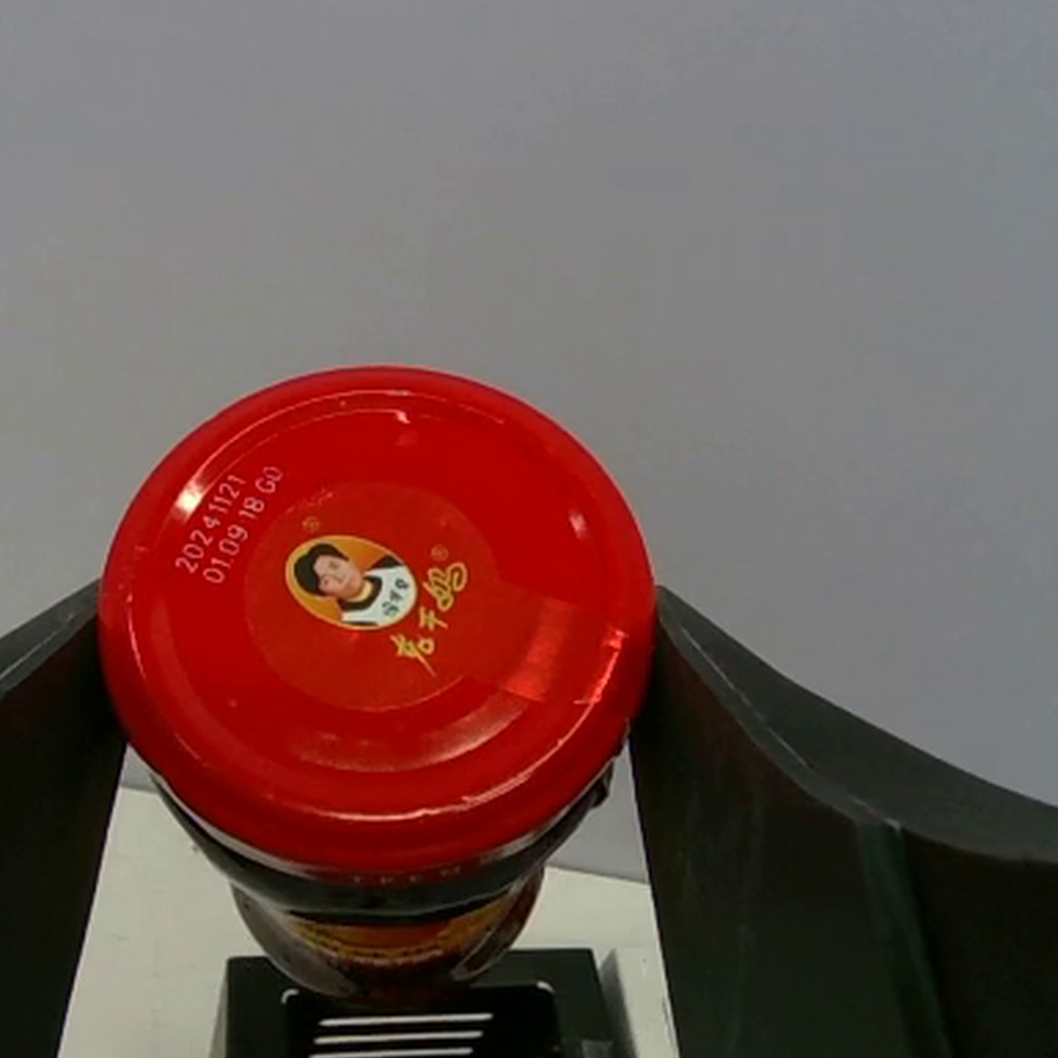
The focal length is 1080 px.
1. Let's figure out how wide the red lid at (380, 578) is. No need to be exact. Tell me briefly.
The red lid at (380, 578) is approximately 6cm in width.
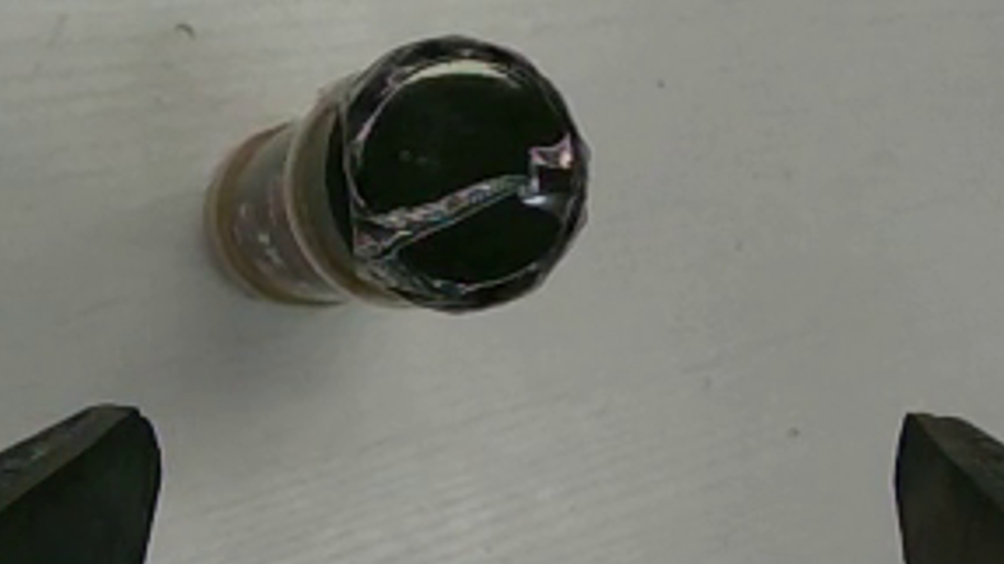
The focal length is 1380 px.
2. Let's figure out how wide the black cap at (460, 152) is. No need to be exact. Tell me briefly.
The black cap at (460, 152) is approximately 4cm in width.
